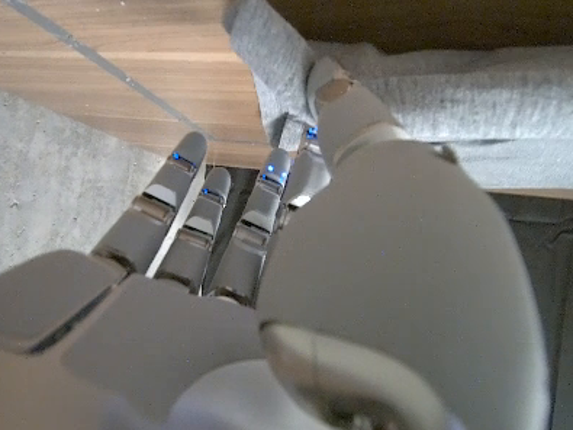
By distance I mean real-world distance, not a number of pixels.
how far the point at column 530, row 218 from the point at column 97, row 15
77.6 cm
Taking 90 cm as the threshold, is the point at column 530, row 218 beyond it from the camera? True or false?
False
Give the depth of the point at column 451, row 260 relative to the camera.
5.1 cm
How far apart, point to point, are the point at column 231, row 93 and the point at column 435, row 288?
31.6 cm
Now determine: the point at column 435, row 288 or the point at column 97, row 15, which is farther from the camera?
The point at column 97, row 15
Nearer to camera: the point at column 231, row 93, or the point at column 12, row 202?
The point at column 231, row 93
How far into the scene is the point at column 139, row 137, counting from the camera?
57.5 cm
